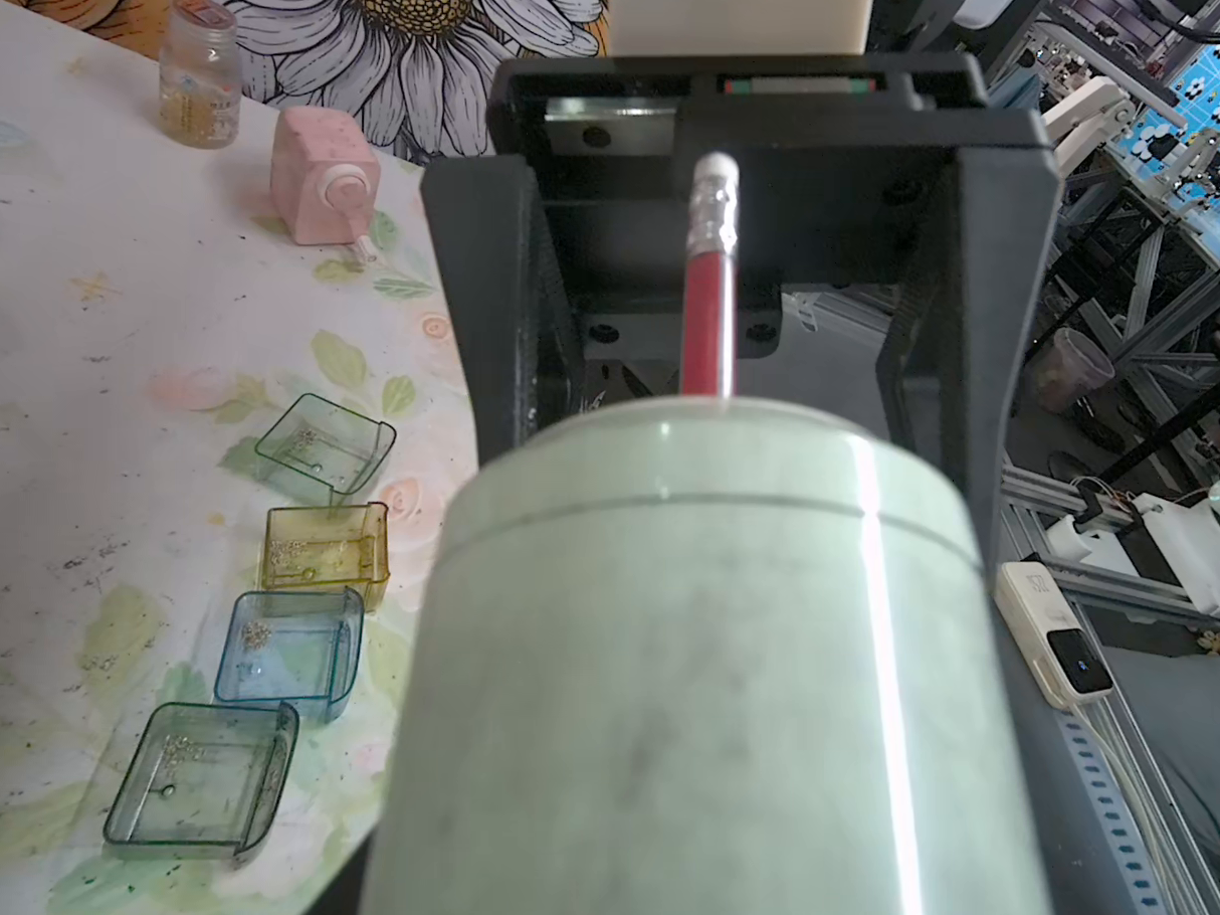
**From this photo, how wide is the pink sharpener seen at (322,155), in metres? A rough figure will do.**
0.08 m

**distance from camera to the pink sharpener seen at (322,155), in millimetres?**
486 mm

